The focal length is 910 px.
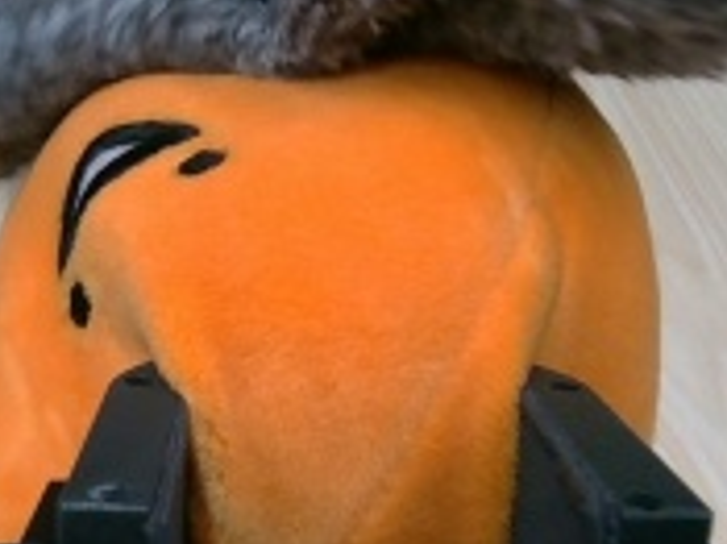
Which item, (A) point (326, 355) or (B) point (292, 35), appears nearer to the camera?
(A) point (326, 355)

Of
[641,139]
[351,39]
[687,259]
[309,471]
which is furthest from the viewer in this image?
[641,139]

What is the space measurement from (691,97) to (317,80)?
0.823 feet

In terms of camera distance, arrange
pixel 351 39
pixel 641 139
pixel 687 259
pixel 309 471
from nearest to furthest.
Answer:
1. pixel 309 471
2. pixel 351 39
3. pixel 687 259
4. pixel 641 139

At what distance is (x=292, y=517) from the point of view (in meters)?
0.081

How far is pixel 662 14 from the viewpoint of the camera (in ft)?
0.334

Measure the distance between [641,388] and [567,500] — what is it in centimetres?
4.6

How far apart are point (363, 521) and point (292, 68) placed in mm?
65

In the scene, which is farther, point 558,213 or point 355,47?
point 355,47

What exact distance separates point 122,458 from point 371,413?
2.4 cm

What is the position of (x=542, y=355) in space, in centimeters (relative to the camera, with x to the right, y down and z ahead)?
(1.8, 0.9, 9.8)

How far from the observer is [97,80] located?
0.438ft

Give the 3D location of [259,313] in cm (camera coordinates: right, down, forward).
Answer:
(-1.0, 0.4, 8.5)

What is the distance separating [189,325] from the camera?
0.278 ft

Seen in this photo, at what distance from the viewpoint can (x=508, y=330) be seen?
9.0cm

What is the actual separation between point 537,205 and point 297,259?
0.027m

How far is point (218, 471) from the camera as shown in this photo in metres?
0.081

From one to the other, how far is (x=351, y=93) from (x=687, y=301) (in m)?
0.181

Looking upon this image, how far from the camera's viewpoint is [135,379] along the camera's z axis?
0.085m

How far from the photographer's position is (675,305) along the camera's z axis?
0.269 m

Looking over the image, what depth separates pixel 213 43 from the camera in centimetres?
12.6

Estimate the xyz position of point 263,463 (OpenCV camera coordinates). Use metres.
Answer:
(-0.009, 0.018, 0.081)

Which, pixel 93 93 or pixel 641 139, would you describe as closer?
pixel 93 93
